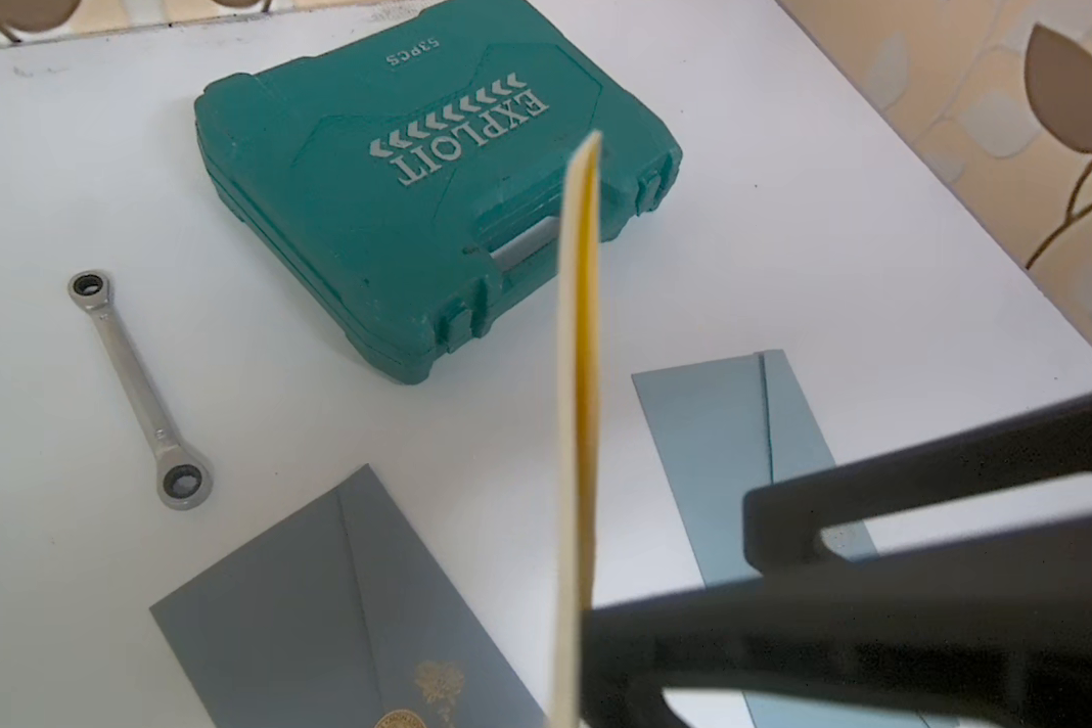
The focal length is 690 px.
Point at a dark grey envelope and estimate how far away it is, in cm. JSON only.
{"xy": [305, 630], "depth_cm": 30.9}
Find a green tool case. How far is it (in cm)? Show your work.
Location: (387, 152)
Opposite edges: (355, 43), (536, 287)
Span in pixels = √((536 - 355)² + (287 - 43)²) = 304 px
Physical span ≈ 18.3 cm
Depth = focal length × physical span / span in pixels = 690 × 18.3 / 304 = 41.5 cm
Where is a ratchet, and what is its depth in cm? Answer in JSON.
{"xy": [182, 468], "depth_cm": 32.6}
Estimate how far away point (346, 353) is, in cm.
38.0
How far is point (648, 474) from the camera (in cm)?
38.5
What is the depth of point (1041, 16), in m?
0.562
